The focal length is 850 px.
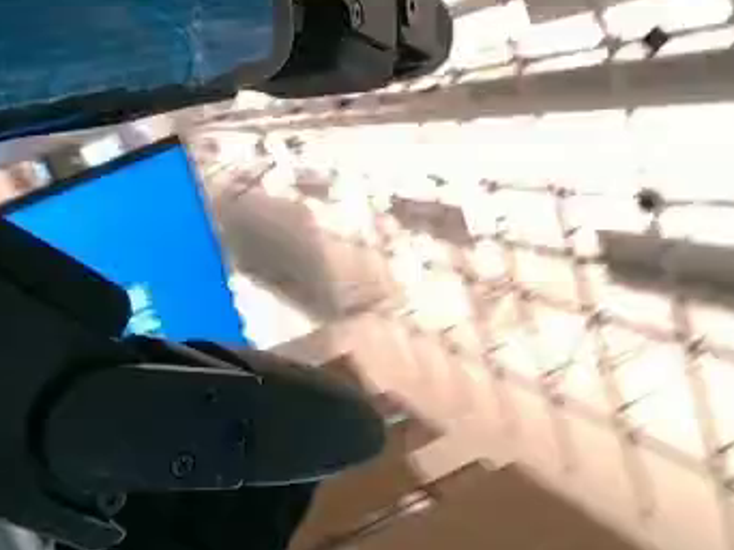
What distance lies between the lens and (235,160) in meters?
5.383

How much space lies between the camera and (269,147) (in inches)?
215.42

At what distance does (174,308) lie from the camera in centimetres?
140.3

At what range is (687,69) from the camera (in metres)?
3.026

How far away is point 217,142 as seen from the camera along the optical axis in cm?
533.7
